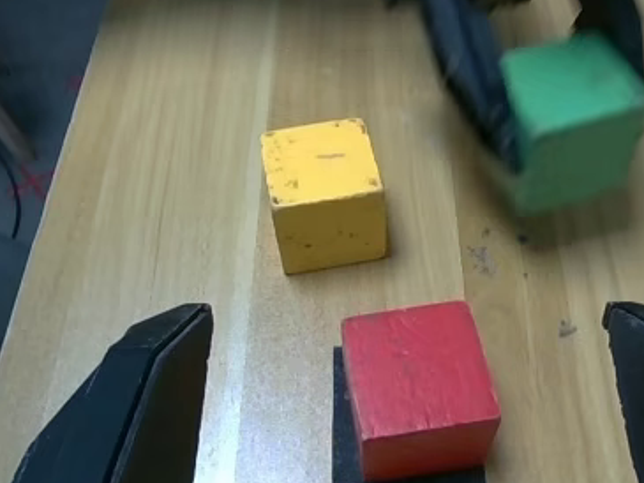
Prompt: How far does the camera sit from the red block located at [417, 388], in centimeters?
Response: Roughly 19.3 centimetres.

Prompt: Is the spot at pixel [604, 392] or the spot at pixel [613, 207] the nearer one?
Response: The spot at pixel [604, 392].

Prompt: Work out whether the spot at pixel [82, 326] or the spot at pixel [390, 67] is the more distant one.
Response: The spot at pixel [390, 67].

Prompt: Please tell me the depth of the spot at pixel [60, 378] as seen from the camera. Report lengths in centimeters.
Response: Roughly 24.4 centimetres.

Prompt: From this vantage point, how far off is the spot at pixel [87, 348], in centimeters?
Response: Roughly 25.1 centimetres.

Prompt: The spot at pixel [463, 173] closer than 60 centimetres to the lens?
Response: Yes.

Prompt: what's the real distance the spot at pixel [87, 348] to the red block located at [417, 388]
Report lengths in centimeters.
Response: Roughly 12.6 centimetres.

